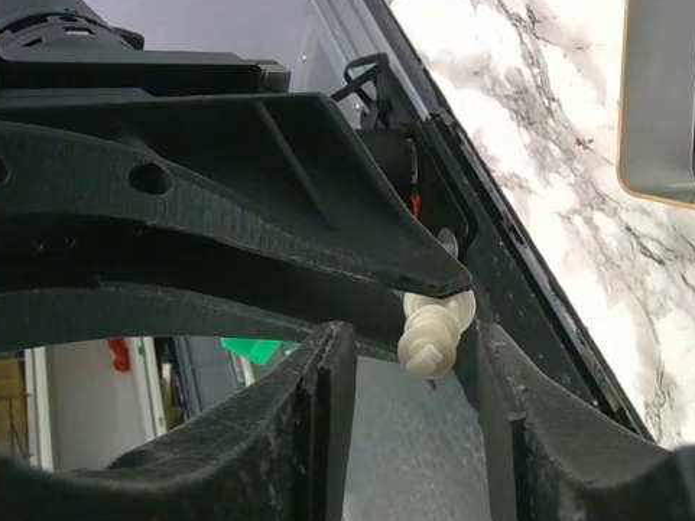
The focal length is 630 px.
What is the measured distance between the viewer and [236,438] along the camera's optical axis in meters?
0.081

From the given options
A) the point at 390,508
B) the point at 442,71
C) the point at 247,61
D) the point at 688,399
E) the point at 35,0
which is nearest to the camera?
the point at 247,61

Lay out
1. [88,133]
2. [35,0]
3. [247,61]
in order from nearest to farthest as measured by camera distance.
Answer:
1. [88,133]
2. [247,61]
3. [35,0]

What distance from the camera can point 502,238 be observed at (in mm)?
417

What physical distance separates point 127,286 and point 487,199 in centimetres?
30.5

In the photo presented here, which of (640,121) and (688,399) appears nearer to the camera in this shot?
(640,121)

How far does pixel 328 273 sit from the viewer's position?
161 mm

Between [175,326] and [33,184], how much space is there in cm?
5.0

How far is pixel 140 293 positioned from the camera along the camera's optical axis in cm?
17.1

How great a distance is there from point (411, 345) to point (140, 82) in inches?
4.14

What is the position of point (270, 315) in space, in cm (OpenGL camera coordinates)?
(-2.0, -1.5, -17.2)

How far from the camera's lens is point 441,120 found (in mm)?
476

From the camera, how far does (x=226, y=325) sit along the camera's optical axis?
6.94 inches

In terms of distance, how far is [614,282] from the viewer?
1.059 ft

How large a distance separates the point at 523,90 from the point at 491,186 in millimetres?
72

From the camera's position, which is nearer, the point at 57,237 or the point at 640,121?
the point at 57,237

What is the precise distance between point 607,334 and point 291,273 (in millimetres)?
226

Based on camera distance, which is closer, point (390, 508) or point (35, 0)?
point (35, 0)

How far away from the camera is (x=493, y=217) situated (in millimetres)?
424

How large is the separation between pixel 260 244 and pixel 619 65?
23.5cm

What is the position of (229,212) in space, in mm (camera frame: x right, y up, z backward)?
(-28, 12, -157)

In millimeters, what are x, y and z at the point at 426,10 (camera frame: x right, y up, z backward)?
(62, 193, -477)

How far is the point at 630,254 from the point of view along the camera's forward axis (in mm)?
310
